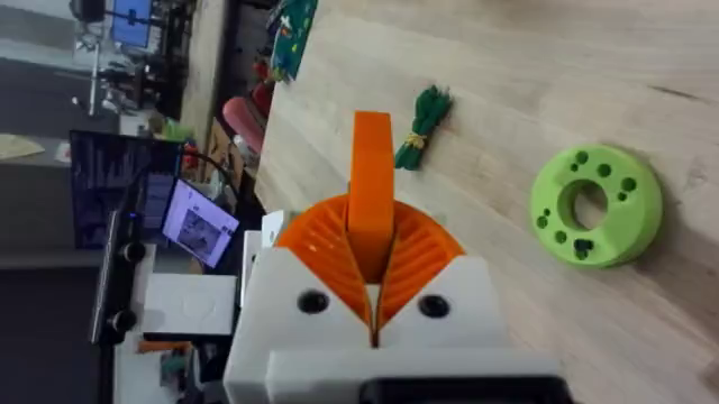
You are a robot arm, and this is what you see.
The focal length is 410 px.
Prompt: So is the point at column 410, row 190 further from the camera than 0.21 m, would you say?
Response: Yes

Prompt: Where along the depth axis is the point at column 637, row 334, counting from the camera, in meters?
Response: 0.282 m

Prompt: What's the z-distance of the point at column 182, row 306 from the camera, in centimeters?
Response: 39.4 cm

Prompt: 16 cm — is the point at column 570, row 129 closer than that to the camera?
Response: No

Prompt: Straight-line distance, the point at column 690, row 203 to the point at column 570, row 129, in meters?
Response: 0.101 m

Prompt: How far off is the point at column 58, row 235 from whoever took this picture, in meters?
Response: 2.467 m

